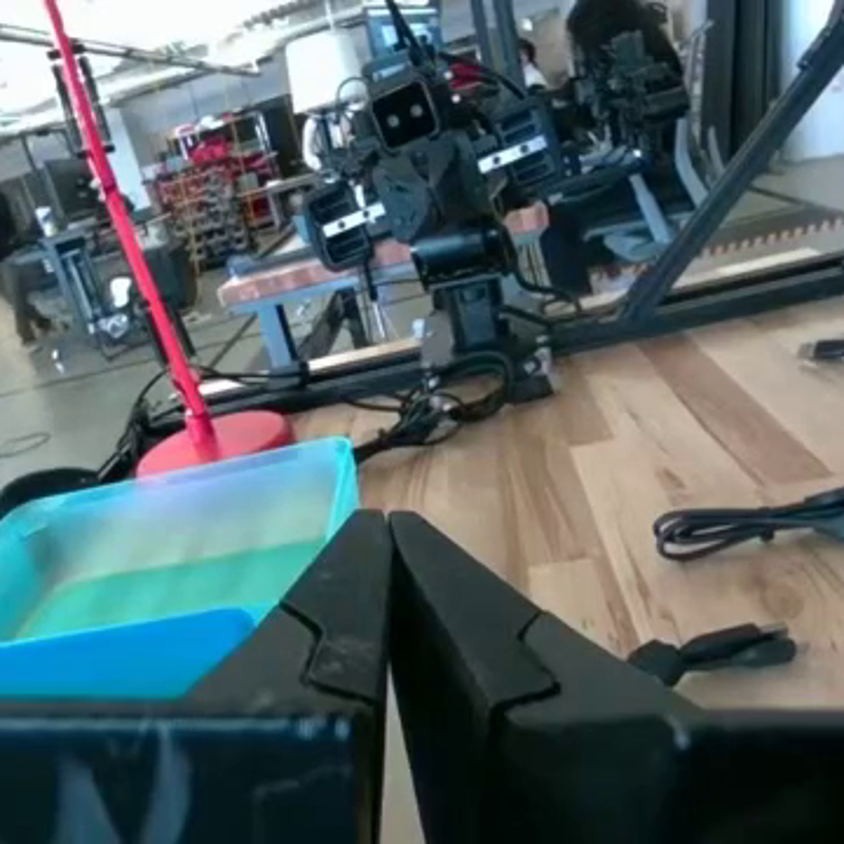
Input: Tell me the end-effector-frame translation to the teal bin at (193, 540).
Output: Left by 10.3 cm, down by 20.2 cm, forward by 38.3 cm
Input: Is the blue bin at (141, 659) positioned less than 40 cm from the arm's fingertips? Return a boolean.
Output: True
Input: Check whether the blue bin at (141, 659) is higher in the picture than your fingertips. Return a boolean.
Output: False
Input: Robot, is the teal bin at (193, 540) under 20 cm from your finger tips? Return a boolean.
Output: False
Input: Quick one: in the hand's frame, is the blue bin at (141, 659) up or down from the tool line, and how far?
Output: Down by 16.1 cm
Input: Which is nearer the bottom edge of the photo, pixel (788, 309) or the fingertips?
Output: The fingertips
